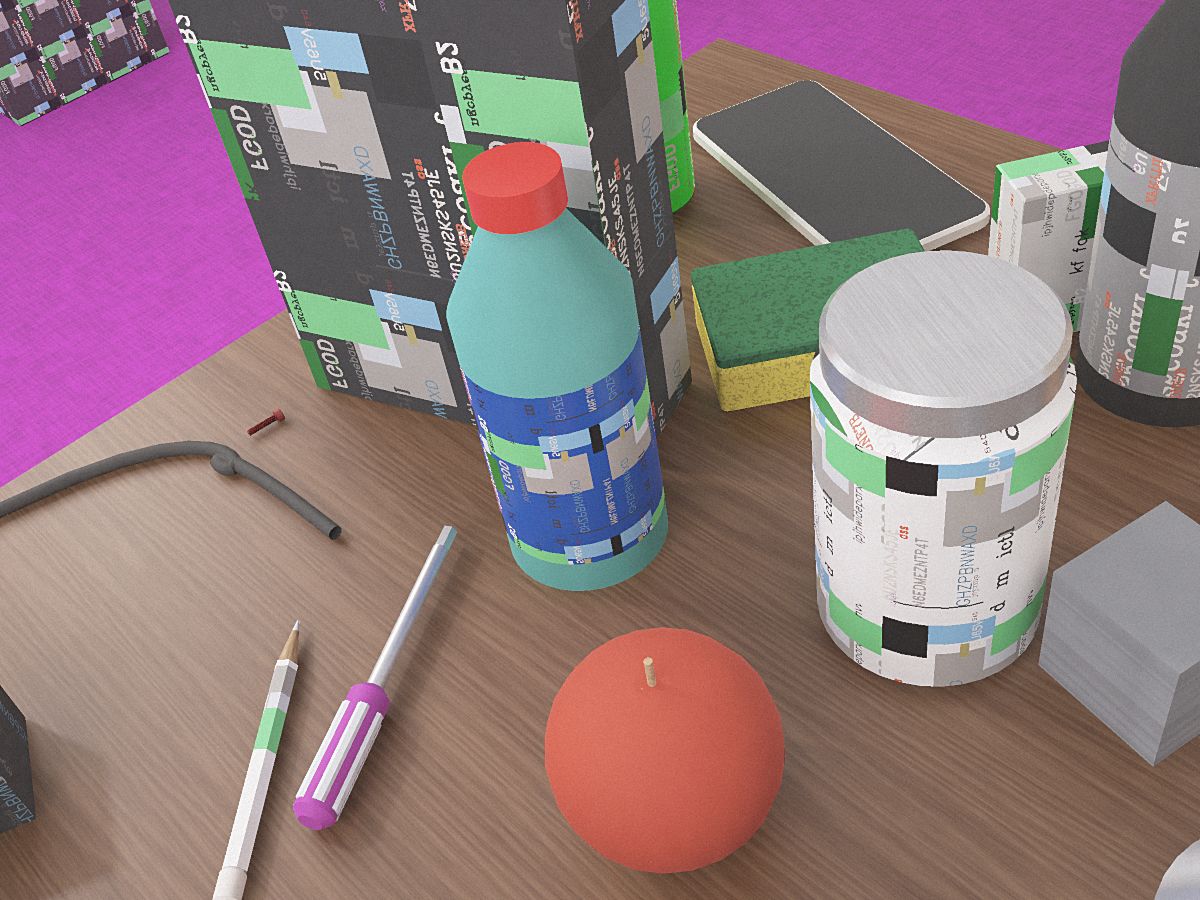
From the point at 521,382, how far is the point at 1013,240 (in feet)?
0.73

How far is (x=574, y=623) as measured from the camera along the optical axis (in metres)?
0.46

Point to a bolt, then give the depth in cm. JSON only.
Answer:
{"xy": [271, 419], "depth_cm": 56.4}

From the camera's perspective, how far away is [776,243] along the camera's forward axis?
611mm

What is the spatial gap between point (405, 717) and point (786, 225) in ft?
1.01

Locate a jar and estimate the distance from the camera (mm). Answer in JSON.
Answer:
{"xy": [938, 462], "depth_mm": 348}

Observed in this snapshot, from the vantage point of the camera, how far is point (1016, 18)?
205.8 cm

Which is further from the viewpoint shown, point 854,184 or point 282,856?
point 854,184

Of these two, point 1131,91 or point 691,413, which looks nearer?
point 1131,91

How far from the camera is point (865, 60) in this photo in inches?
79.86

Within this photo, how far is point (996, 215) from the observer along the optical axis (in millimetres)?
518

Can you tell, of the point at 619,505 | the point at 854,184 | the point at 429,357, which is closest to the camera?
the point at 619,505

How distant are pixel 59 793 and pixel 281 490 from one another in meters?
0.14

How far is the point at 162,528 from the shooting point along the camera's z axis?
0.53m

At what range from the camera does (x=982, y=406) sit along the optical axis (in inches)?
13.24

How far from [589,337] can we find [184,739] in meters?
0.20

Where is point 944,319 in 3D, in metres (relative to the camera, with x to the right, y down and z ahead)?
(0.096, -0.036, 0.359)

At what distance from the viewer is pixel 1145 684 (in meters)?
0.38

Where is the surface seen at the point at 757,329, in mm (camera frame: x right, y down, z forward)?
(64, -49, 520)
